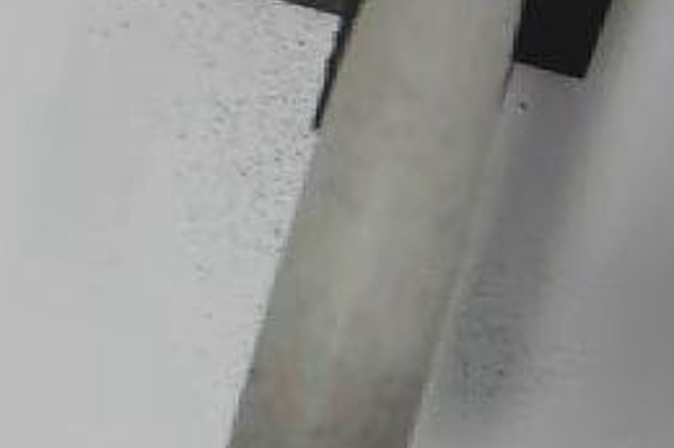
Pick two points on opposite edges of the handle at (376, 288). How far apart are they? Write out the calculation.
Real size ≈ 1.8 cm
Edge pixels: (282, 261), (448, 310)
Size in pixels = sqrt((448 - 282)^2 + (310 - 261)^2) = 173 px
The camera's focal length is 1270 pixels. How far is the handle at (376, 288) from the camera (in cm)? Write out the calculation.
Distance from the camera = focal length * real size / size in pixels = 1270 * 1.8 / 173 = 13.2 cm
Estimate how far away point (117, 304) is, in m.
0.281
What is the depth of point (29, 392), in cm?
29.1
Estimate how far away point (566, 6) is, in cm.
24.5
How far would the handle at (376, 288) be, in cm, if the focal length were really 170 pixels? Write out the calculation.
Distance from the camera = focal length * real size / size in pixels = 170 * 1.8 / 173 = 1.8 cm
